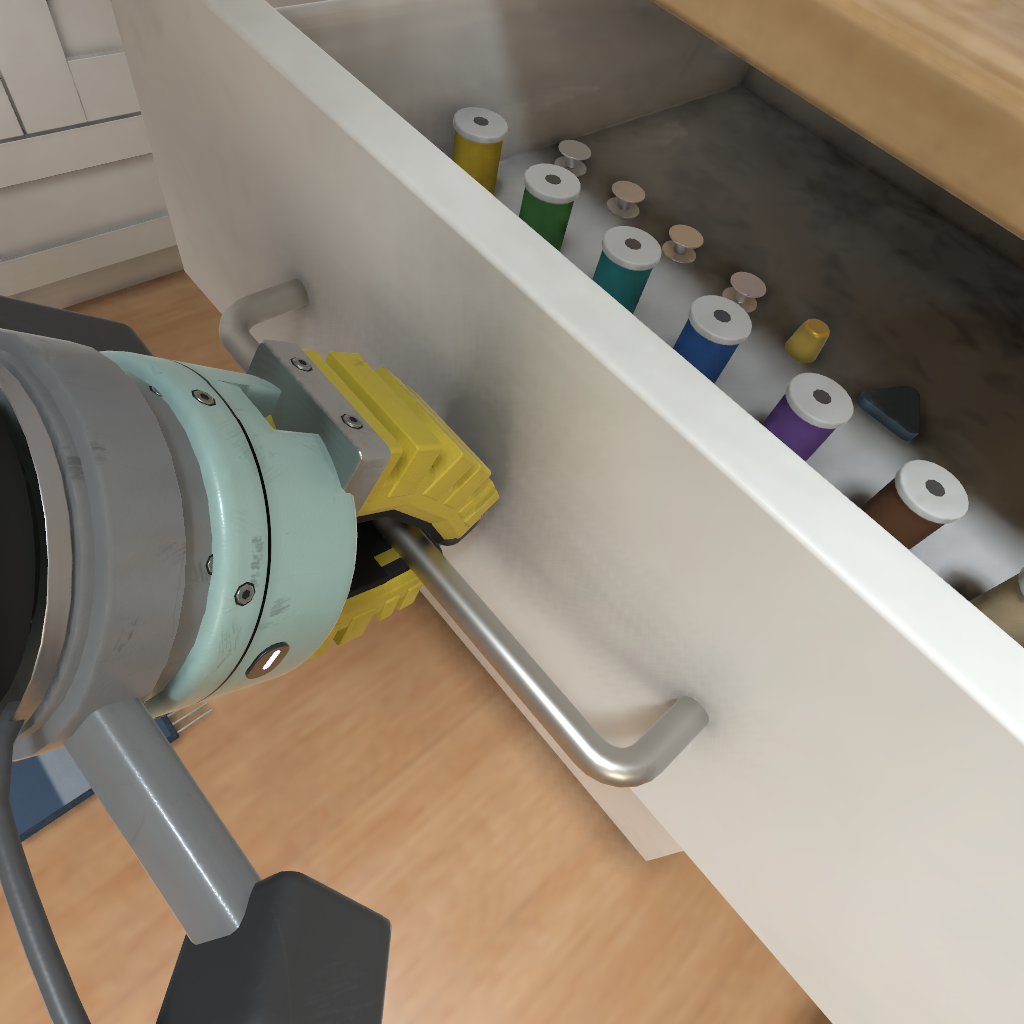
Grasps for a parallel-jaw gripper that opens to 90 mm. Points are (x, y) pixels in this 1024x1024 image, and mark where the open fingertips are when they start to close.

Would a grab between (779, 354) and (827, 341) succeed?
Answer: Yes

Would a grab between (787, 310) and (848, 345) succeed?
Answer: No

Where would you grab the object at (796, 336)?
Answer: [[772, 328], [834, 366]]

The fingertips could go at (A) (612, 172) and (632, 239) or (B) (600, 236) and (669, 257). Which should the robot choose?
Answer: A

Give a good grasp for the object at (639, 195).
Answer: [[591, 193], [656, 215]]

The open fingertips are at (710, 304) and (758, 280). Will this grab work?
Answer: Yes

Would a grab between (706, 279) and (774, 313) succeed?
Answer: Yes

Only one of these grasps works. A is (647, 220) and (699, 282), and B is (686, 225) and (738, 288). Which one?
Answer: A

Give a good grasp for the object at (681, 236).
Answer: [[646, 235], [713, 263]]

